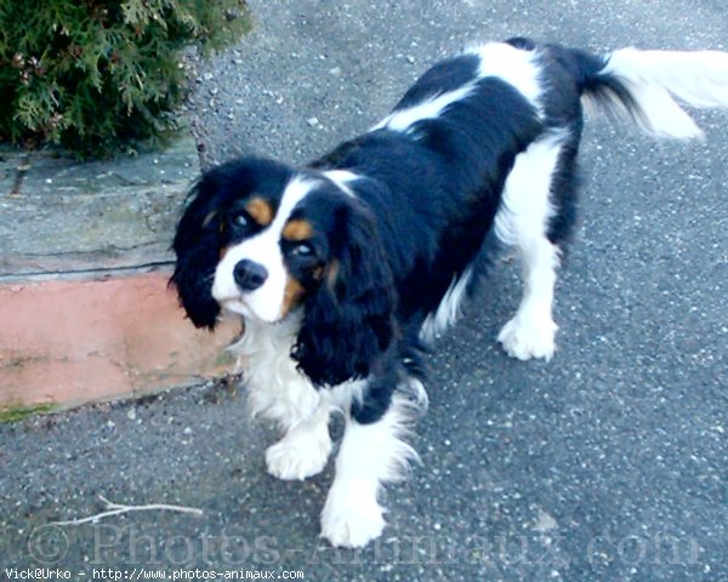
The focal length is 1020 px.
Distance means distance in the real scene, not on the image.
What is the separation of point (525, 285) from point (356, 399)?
1.08m

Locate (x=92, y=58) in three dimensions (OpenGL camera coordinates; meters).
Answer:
(-0.79, 0.68, -2.98)

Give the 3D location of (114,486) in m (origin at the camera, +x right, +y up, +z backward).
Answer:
(-0.78, -0.61, -3.17)

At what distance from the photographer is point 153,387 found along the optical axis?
11.3 feet

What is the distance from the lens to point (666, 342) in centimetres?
382

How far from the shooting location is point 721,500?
3227 millimetres

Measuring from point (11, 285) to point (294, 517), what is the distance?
3.68 ft

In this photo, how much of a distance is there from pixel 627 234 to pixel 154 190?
2128 mm

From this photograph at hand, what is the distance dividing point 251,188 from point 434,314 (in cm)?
103

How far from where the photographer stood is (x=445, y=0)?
586 centimetres

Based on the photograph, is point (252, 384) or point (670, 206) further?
point (670, 206)

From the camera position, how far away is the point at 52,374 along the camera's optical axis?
3.31 m

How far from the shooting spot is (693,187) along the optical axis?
4656mm

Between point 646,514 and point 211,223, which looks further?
point 646,514

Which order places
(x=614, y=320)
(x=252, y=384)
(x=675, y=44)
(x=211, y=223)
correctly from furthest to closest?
(x=675, y=44) → (x=614, y=320) → (x=252, y=384) → (x=211, y=223)

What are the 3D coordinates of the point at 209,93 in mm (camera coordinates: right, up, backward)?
(-712, 908, -4684)

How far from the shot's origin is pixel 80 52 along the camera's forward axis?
3.01 meters

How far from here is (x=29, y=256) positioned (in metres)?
3.09

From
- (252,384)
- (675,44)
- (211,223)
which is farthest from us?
(675,44)

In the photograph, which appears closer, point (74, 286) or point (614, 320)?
point (74, 286)

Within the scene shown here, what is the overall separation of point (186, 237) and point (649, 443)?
1.72 metres

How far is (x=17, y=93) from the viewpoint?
309 centimetres

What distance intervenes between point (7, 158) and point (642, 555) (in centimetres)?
233
